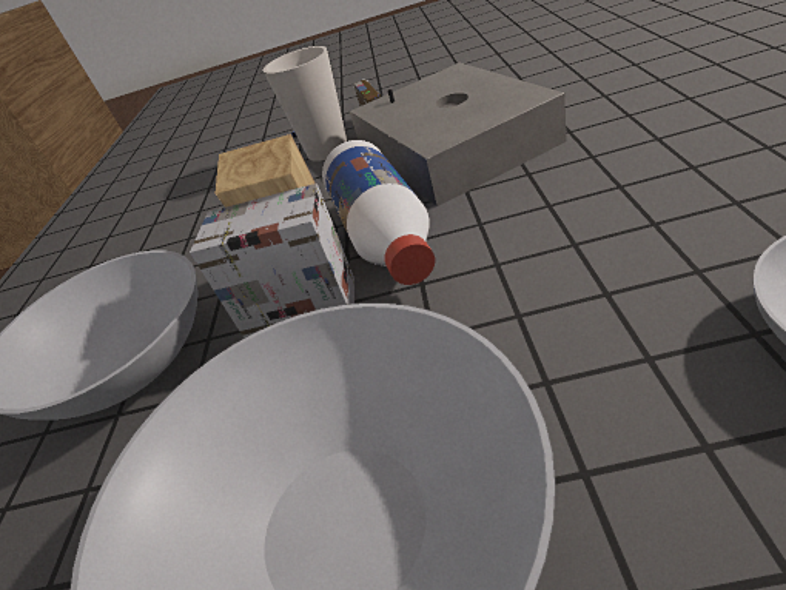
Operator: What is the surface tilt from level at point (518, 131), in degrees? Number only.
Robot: 90
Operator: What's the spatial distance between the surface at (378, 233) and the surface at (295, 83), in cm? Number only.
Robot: 24.0
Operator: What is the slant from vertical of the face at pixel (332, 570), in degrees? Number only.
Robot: 90
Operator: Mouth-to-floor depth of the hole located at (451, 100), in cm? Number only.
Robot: 0.8
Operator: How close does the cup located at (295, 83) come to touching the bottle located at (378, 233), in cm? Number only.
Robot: 11.0
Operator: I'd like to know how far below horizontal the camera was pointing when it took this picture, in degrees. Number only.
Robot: 39
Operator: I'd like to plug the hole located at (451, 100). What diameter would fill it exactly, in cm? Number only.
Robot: 3.1
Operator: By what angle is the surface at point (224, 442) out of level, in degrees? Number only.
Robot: 40
